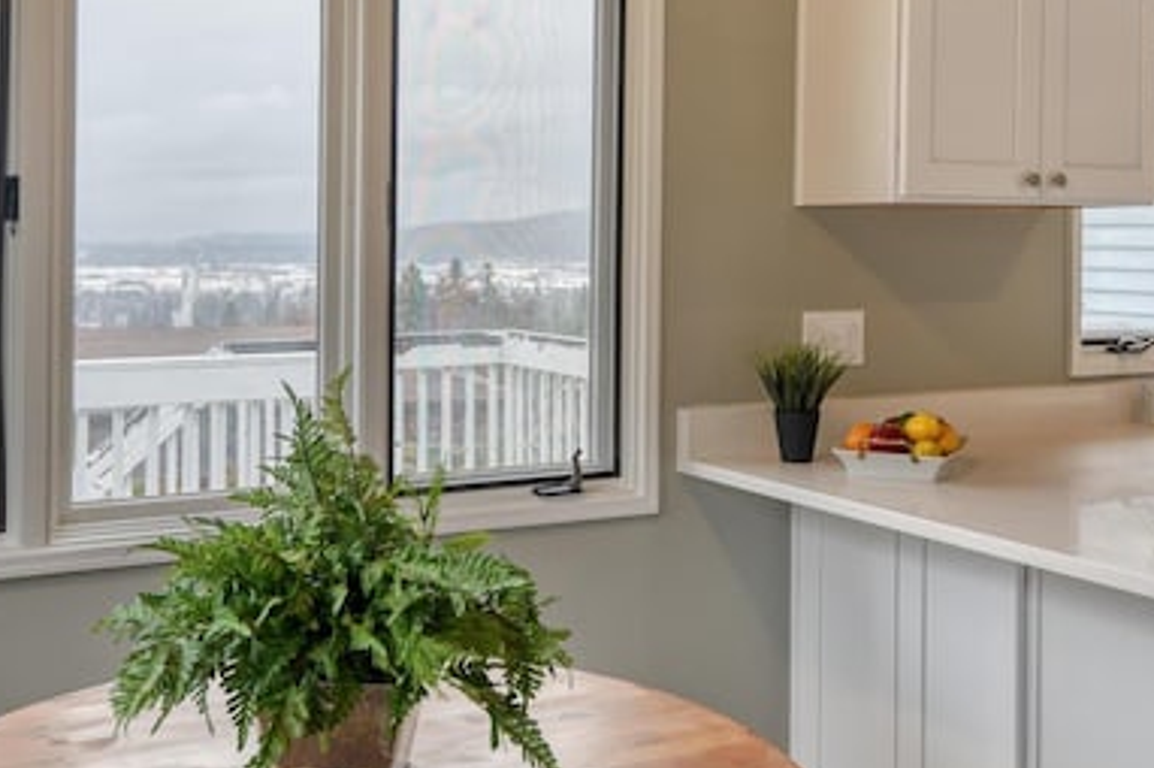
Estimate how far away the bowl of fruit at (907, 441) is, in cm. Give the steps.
Edges: (834, 449), (960, 452)
True size: about 24.8 cm
Size in the image = sqrt((960 - 834)^2 + (452 - 449)^2) = 126 px
Focal length: about 1370 px
Distance = focal length * true size / size in the image = 1370 * 24.8 / 126 = 269.7 cm
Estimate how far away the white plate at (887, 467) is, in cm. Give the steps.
Edges: (832, 454), (956, 462)
True size: about 24.2 cm
Size in the image = sqrt((956 - 832)^2 + (462 - 454)^2) = 124 px
Distance = focal length * true size / size in the image = 1370 * 24.2 / 124 = 267.4 cm
